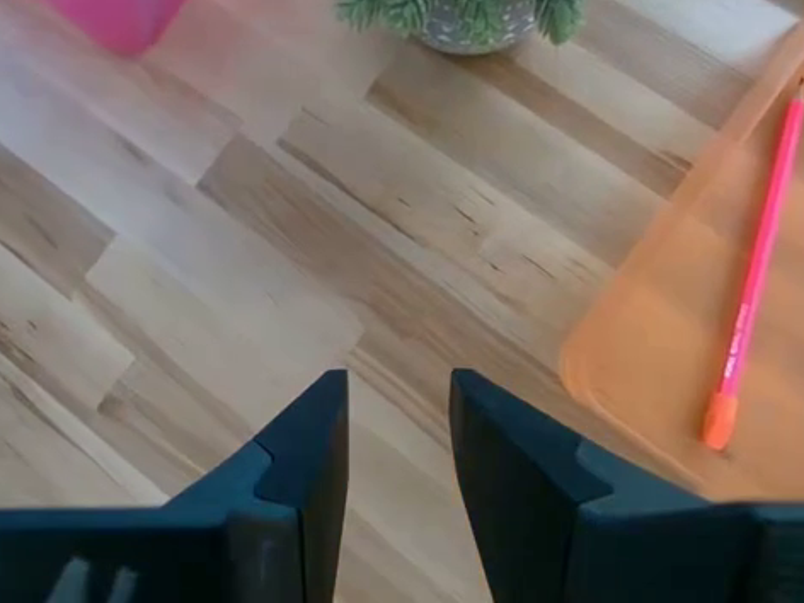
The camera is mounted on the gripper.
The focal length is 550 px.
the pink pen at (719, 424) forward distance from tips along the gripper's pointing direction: 12.0 centimeters
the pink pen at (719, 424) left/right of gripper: right
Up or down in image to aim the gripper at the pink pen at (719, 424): down
